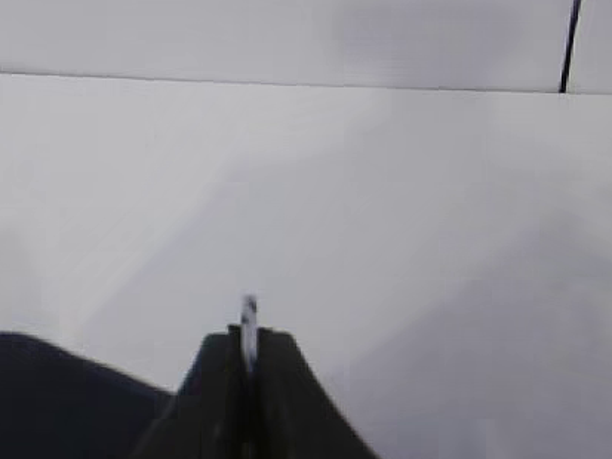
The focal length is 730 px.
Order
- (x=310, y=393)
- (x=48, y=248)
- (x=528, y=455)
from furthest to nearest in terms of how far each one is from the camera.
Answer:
(x=48, y=248) → (x=528, y=455) → (x=310, y=393)

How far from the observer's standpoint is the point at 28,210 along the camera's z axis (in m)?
0.463

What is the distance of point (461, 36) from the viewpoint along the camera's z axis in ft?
1.374

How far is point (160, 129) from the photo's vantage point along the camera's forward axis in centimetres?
47.9

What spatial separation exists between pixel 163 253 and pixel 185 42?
0.480 ft

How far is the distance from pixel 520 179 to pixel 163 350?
0.704ft

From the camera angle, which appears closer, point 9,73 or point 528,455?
point 528,455

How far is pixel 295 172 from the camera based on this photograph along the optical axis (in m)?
0.438

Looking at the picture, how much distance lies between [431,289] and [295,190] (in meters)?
0.103

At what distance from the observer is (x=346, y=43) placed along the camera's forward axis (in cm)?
44.2

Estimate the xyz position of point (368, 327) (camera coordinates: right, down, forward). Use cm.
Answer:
(3.2, 5.0, 37.4)

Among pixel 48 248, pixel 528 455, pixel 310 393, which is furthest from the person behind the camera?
pixel 48 248

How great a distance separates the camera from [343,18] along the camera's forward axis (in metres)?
0.428

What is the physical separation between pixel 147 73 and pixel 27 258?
6.22 inches

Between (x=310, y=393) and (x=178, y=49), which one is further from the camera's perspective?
(x=178, y=49)

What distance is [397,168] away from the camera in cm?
42.6

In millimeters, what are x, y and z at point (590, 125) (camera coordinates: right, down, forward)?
(156, -58, 416)

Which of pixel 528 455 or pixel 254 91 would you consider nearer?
pixel 528 455

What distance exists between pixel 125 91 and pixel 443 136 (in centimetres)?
22.5

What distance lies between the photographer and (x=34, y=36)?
1.656 feet

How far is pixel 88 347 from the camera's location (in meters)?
0.399

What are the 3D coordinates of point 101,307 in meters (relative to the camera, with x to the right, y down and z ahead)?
(-0.118, 0.045, 0.412)

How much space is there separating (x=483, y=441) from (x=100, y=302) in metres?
0.220
